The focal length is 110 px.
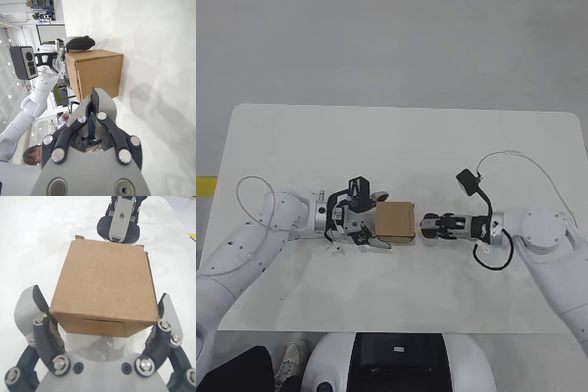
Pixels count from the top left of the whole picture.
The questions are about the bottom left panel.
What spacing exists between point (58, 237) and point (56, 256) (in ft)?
0.19

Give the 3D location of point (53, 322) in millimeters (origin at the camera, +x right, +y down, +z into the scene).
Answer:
(-36, 23, 94)

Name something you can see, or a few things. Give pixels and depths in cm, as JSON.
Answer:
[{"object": "table", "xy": [6, 261], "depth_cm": 19.8}]

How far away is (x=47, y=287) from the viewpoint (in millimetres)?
179

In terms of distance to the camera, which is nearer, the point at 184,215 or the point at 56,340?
the point at 56,340

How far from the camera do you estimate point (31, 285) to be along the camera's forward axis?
0.18m

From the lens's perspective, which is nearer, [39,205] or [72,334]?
[72,334]

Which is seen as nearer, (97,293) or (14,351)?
(97,293)

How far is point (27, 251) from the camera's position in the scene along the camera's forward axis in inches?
8.39

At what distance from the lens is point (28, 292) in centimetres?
9.3

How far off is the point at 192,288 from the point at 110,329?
7.74 inches

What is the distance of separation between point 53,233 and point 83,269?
0.665 ft

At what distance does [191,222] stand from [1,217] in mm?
2282

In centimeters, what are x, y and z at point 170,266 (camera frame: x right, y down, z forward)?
(15.2, -5.7, 22.4)

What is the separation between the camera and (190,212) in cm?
170.1

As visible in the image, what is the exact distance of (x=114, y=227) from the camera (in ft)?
0.41

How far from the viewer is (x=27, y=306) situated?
0.272 ft

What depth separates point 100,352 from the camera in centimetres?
14.0
